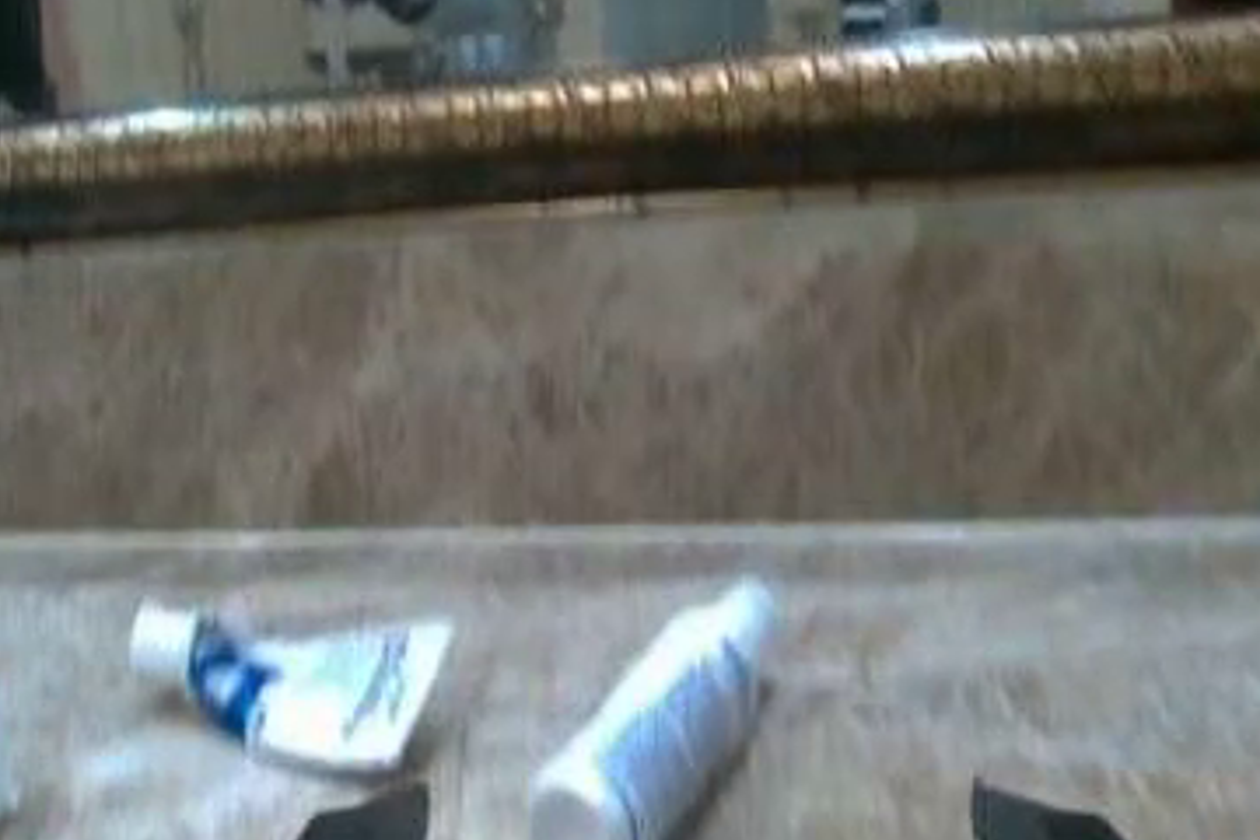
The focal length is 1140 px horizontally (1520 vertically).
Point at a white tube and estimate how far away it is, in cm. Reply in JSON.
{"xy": [628, 778], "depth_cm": 35.4}
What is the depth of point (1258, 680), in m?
0.437
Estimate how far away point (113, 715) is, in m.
0.490
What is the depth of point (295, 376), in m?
0.616
